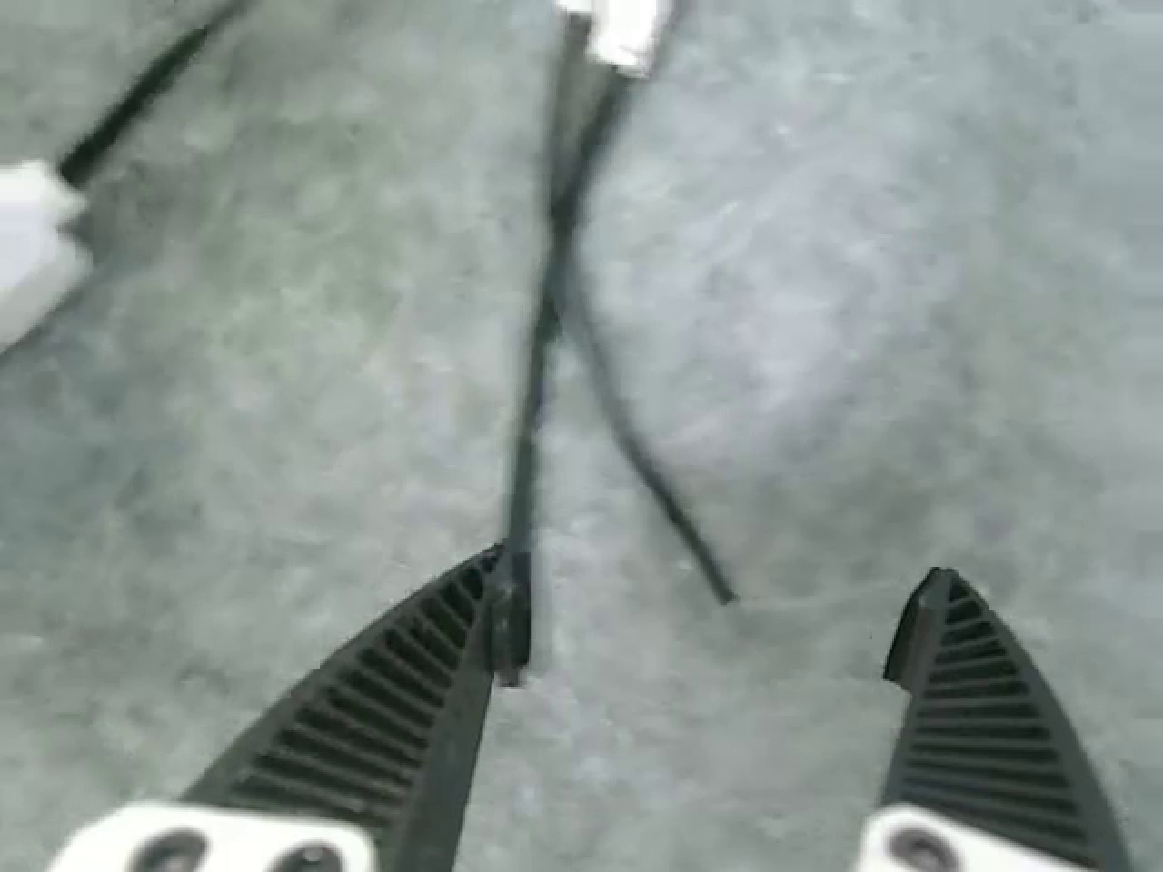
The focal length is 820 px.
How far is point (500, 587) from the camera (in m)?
0.12
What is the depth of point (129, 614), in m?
0.17
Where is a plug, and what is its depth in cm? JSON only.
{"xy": [618, 28], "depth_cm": 17.6}
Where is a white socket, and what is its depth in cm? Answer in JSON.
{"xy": [28, 255], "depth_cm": 16.3}
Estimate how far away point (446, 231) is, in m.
0.18
